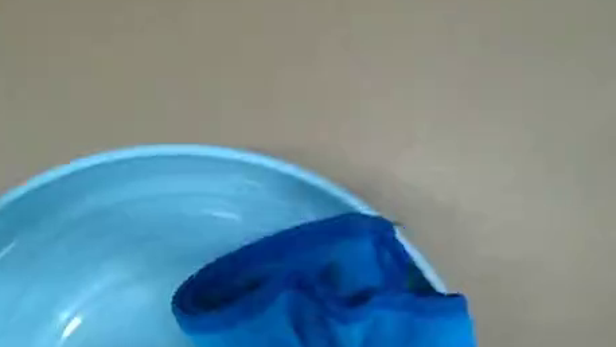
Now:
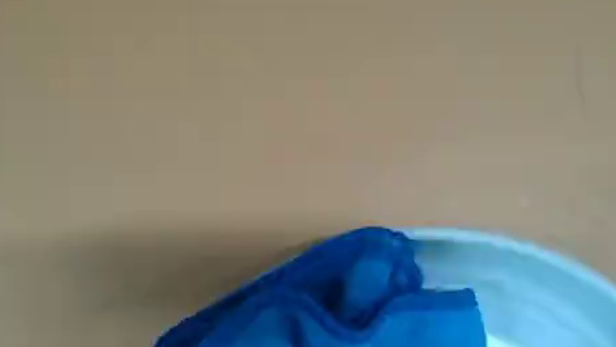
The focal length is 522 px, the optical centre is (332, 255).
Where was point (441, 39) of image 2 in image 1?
out of view
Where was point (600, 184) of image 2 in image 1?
[373, 102]
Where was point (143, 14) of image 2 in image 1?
out of view
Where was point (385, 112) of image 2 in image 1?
[154, 33]
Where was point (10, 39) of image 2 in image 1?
out of view
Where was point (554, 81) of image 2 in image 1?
out of view
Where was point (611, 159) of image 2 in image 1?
[383, 76]
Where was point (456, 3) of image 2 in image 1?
out of view
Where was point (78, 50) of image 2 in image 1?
out of view
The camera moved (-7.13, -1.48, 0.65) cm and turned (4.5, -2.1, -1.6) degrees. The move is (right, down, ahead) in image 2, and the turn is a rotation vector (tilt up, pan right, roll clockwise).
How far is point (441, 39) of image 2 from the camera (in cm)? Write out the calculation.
Same point in image 1: out of view, so can't triangulate
Depth by eye: about 18.1 cm
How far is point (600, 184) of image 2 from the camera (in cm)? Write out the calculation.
Same point in image 1: (373, 102)
Lens distortion: small
Without the rotation = (373, 102) rotated by (-4.5, 2.1, 1.6) degrees = (395, 147)
Parallax in x = 395 - 600 = -205 px
Pixels from centre = 395 - 332 = 63 px
Depth = (focal length * move right - pixels from centre * move ahead) / parallax = (522 * (-7.13) - 63 * 0.65) / (-205) = (-3721.86 - 40.95) / (-205) = -3762.81 / (-205) = 18.4 cm
